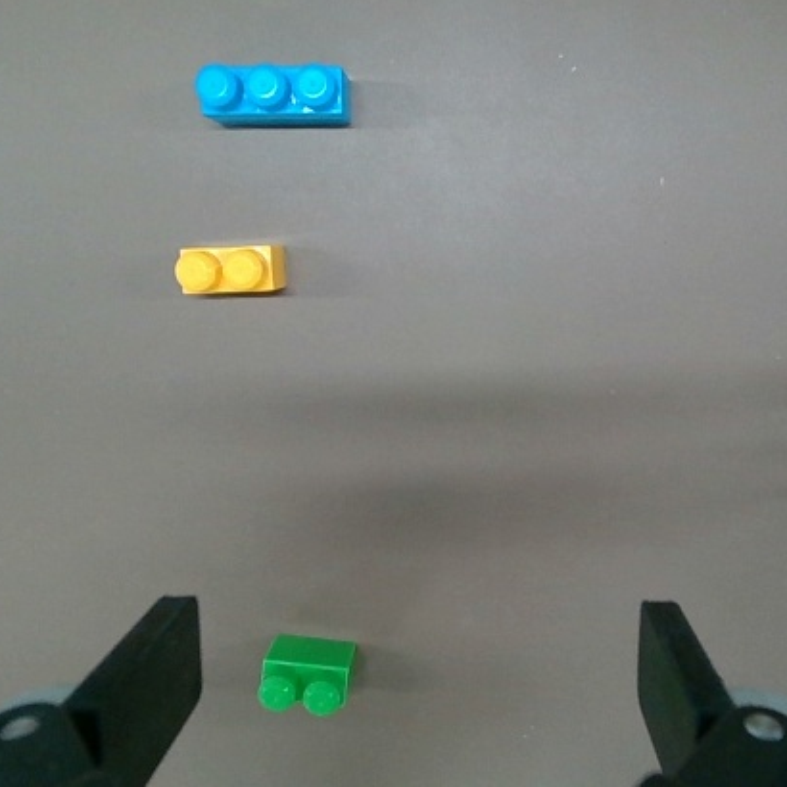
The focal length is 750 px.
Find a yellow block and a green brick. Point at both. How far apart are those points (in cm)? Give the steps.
Yellow block: pixel (206, 269), depth ~ 48.9 cm
Green brick: pixel (308, 670), depth ~ 53.5 cm
Offset across the image ~ 29.1 cm
Depth offset = 53.5 - 48.9 = 4.6 cm
Straight-line distance = sqrt(offset across the image**2 + depth offset**2) = sqrt(29.1**2 + 4.6**2) = 29.5 cm
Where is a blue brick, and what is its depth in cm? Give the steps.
Location: (262, 95)
Opposite edges: (198, 95), (348, 95)
Apparent size = 348 - 198 = 150 px
Physical size ~ 9.6 cm
Depth = focal length * physical size / apparent size = 750 * 9.6 / 150 = 48.0 cm
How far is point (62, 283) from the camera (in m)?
0.540
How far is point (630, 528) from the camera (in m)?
0.567
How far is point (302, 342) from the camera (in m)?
0.548
